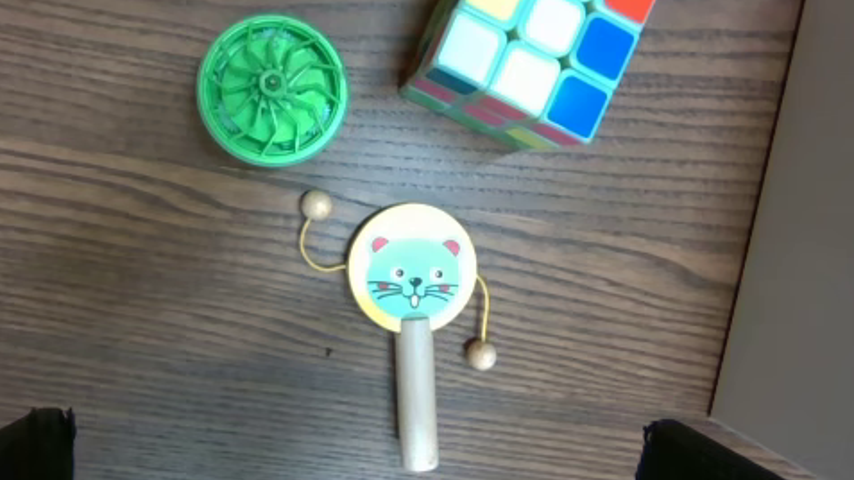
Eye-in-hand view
In a horizontally flipped copy of this photo, which side would the yellow disc at (412, 265) be on compared with the green toy at (273, 90), right or left?
[a] right
[b] left

b

In standard pixel coordinates, does the yellow disc at (412, 265) have a smaller x-coordinate than the cube at (546, 0)?
[a] no
[b] yes

b

If the arm must stay on the far side of the cube at (546, 0) from the green toy at (273, 90), which side of the cube at (546, 0) should it be on, left or right?
[a] left
[b] right

b

In a coordinate system for this image where y increases upward, would the yellow disc at (412, 265) get a lower y value than the cube at (546, 0)?
[a] yes
[b] no

a

